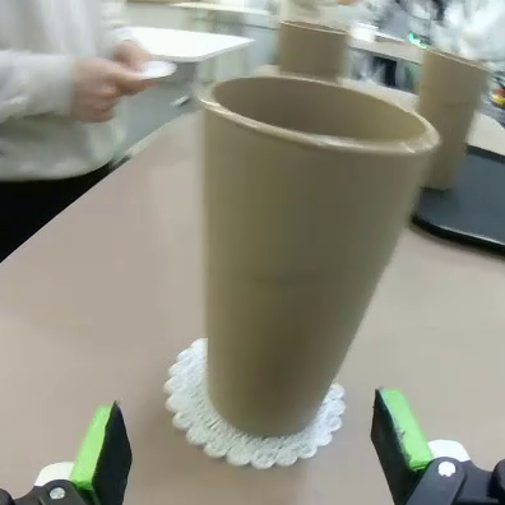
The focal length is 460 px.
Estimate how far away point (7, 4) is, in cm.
44.5
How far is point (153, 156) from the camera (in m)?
0.498
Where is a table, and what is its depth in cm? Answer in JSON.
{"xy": [41, 320], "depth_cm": 25.9}
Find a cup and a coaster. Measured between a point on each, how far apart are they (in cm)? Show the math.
Cup: pixel (301, 269), depth: about 15.3 cm
Coaster: pixel (189, 401), depth: about 22.7 cm
Offset across the image: about 8.4 cm
Depth offset = 22.7 - 15.3 = 7.4 cm
Total distance = sqrt(offset across the image^2 + depth offset^2) = sqrt(8.4^2 + 7.4^2) = 11.2 cm
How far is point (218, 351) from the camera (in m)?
0.195
